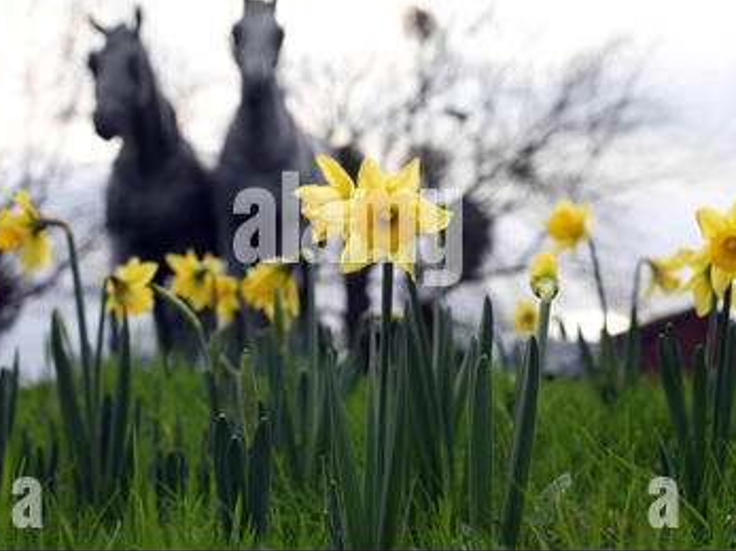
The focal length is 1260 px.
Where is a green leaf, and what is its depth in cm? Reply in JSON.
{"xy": [520, 448], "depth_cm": 99.9}
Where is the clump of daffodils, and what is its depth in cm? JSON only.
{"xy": [372, 212], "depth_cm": 94.7}
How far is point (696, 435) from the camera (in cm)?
112.2
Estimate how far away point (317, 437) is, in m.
1.201
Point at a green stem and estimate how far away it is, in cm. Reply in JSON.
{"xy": [384, 346], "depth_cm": 98.2}
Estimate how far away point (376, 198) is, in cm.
94.7
